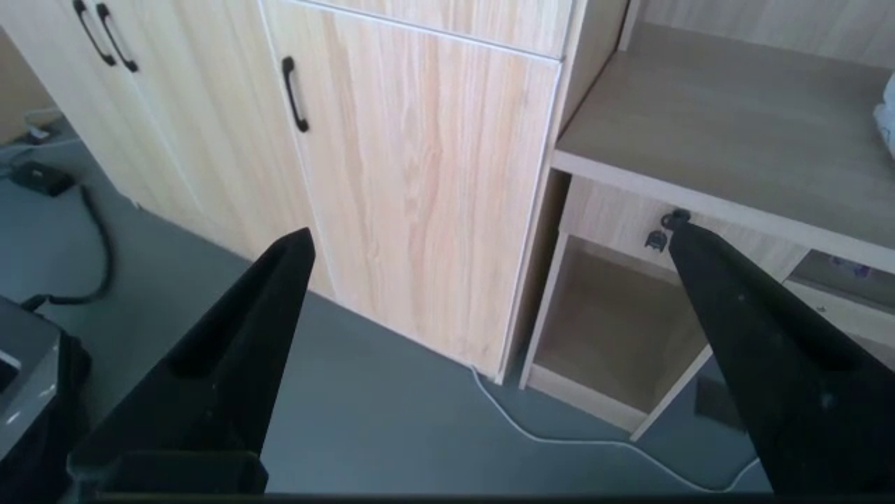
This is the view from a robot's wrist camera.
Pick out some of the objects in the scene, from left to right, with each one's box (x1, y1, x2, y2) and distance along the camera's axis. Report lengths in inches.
light wood cabinet: [0, 0, 208, 235]; 39.0 in
black power adapter: [10, 161, 74, 197]; 61.6 in
black cable: [20, 186, 115, 312]; 45.7 in
light wood cabinet: [106, 0, 322, 259]; 31.9 in
light wood cabinet: [264, 0, 559, 375]; 27.3 in
light wood cabinet: [520, 0, 895, 440]; 25.2 in
small wooden drawer cabinet: [523, 176, 807, 440]; 42.2 in

